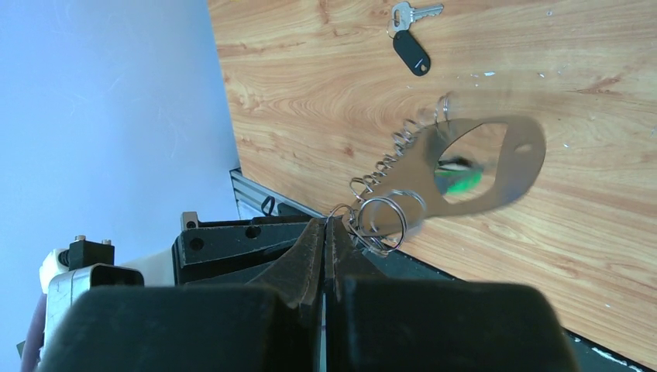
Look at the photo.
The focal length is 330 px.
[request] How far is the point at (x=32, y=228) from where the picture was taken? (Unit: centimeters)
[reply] 55.5 cm
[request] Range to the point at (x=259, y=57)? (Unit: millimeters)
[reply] 519 mm
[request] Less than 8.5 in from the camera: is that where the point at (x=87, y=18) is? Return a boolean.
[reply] false
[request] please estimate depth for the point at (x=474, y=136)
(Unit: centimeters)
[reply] 29.2 cm
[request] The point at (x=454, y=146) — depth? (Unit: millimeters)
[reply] 307 mm
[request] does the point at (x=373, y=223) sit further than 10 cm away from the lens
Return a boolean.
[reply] true
